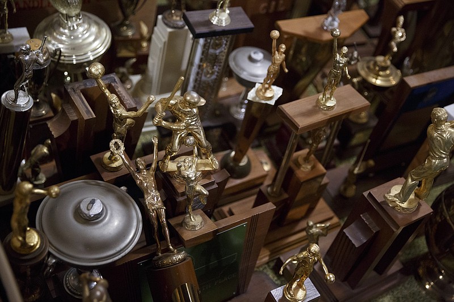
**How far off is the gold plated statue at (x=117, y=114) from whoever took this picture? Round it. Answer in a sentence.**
Relative to the camera, the gold plated statue at (x=117, y=114) sits at a depth of 116 centimetres.

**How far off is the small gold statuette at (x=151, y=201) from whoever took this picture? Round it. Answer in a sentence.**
Relative to the camera, the small gold statuette at (x=151, y=201) sits at a depth of 112 centimetres.

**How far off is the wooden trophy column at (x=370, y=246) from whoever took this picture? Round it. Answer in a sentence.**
Relative to the camera, the wooden trophy column at (x=370, y=246) sits at a depth of 128 centimetres.

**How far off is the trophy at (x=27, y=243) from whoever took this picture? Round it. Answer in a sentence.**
Relative to the camera, the trophy at (x=27, y=243) sits at a depth of 103 centimetres.

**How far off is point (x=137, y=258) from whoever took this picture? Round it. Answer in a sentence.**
Relative to the camera, point (x=137, y=258) sits at a depth of 114 centimetres.

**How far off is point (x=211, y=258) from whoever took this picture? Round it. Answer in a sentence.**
Relative to the camera, point (x=211, y=258) sits at a depth of 122 centimetres.

